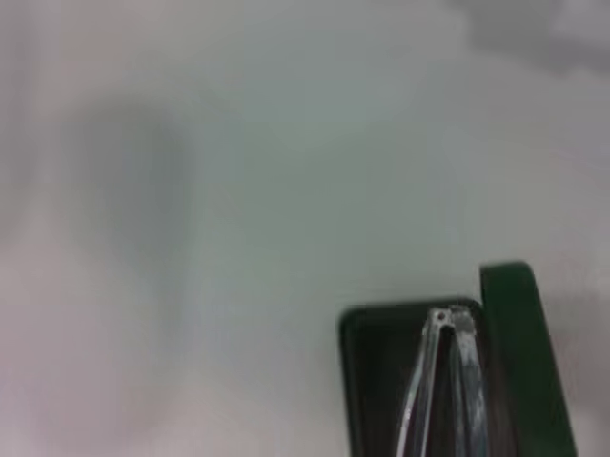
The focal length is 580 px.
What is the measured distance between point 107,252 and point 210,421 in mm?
92

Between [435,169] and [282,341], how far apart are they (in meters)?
0.116

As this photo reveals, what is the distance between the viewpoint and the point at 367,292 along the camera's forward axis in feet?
0.886

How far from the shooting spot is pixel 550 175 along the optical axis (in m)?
0.295

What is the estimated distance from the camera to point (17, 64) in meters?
0.313

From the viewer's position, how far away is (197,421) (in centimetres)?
24.9

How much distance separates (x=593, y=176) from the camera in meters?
0.295

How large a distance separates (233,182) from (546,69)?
18.1cm

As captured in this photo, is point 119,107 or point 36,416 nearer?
point 36,416

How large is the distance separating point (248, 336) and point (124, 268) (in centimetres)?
6.7

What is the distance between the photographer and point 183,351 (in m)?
0.259

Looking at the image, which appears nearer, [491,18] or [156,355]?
[156,355]

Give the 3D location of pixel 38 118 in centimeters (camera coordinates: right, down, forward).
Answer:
(-14.0, -5.8, 30.0)

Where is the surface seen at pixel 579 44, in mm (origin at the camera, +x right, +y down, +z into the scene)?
(149, -103, 324)

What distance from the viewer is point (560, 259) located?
0.279 meters

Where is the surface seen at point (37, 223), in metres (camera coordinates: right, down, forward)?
(-0.131, -0.003, 0.279)

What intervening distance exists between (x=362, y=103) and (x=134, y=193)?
0.414ft

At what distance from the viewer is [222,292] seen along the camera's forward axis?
0.268 m

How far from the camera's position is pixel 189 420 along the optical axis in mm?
249

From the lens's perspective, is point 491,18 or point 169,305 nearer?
point 169,305

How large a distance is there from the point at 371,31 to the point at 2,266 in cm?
22.5
